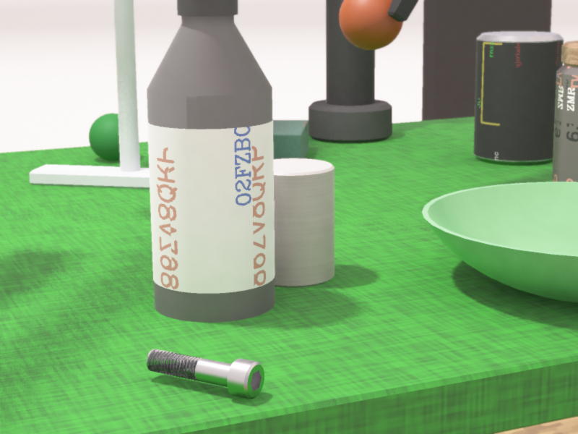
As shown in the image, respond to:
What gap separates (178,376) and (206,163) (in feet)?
0.374

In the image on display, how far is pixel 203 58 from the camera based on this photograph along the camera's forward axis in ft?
1.789

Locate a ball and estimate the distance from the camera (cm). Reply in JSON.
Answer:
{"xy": [105, 137], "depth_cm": 99.5}

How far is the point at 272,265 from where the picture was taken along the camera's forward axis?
58.1 cm

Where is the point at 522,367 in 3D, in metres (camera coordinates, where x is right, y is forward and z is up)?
(0.103, 0.501, -0.066)

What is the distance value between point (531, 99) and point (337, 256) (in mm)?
348

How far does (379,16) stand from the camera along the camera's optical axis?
2.415 ft

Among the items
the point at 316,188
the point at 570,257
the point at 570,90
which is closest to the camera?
the point at 570,257

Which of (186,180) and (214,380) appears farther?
(186,180)

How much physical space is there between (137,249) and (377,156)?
14.68 inches

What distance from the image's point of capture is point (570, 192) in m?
0.707

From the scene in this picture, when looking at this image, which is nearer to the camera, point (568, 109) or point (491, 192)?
point (491, 192)

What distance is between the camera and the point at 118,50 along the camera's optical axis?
88.0 cm

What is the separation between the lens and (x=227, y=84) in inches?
21.38

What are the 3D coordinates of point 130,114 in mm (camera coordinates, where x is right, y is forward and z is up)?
(-124, 890, 80)

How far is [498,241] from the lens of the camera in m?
0.674

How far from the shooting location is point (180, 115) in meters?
0.544
